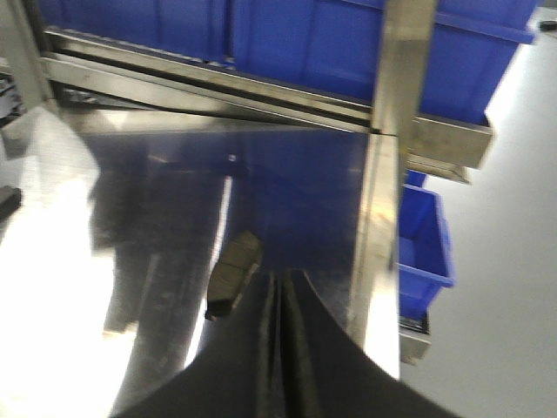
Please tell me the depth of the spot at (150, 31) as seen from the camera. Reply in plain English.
Maybe 816 millimetres.

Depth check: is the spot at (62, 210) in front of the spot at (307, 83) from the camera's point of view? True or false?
True.

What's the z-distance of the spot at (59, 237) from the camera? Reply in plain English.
Looks like 472 millimetres.

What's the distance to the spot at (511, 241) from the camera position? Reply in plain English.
1724 millimetres from the camera.

